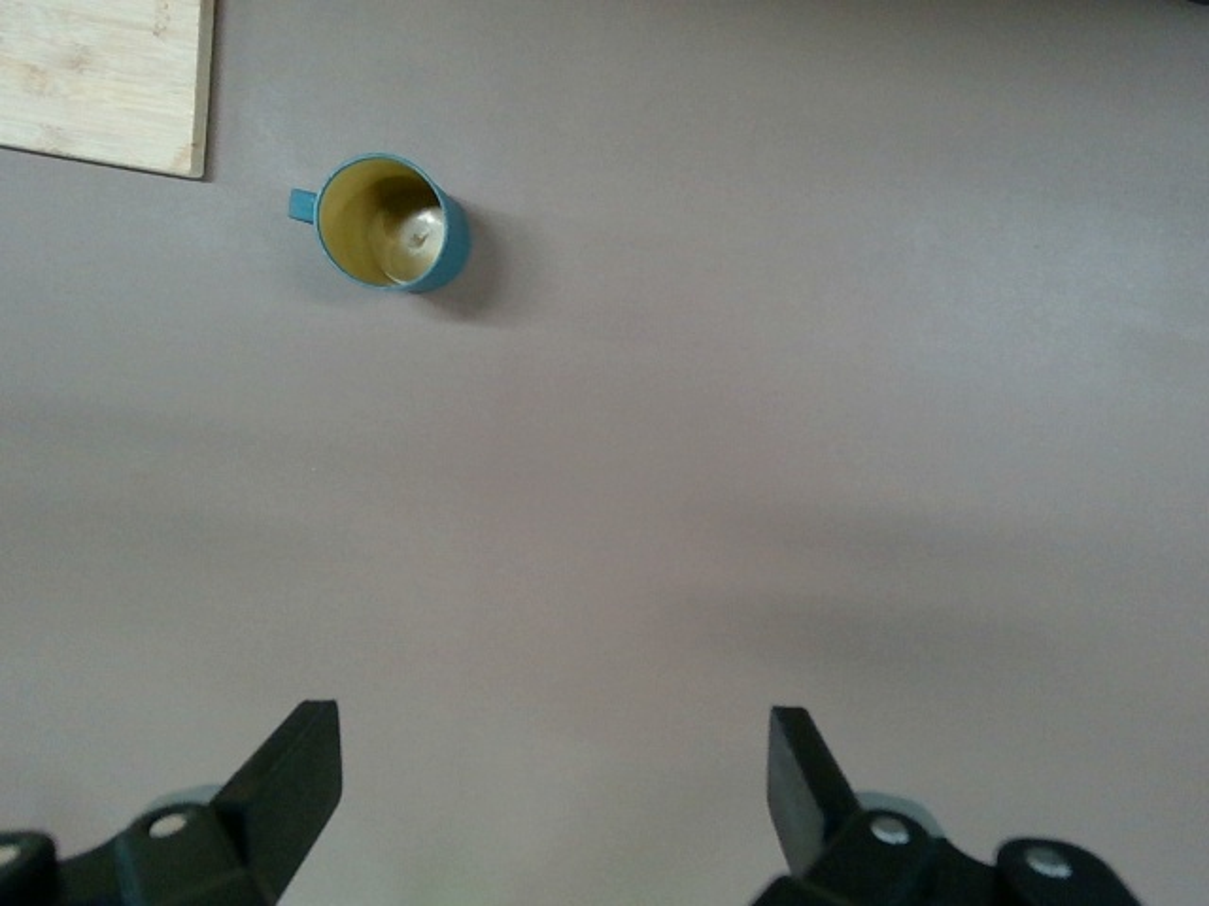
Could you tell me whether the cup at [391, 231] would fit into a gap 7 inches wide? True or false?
True
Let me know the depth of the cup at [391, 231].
Close to 54.1 centimetres.
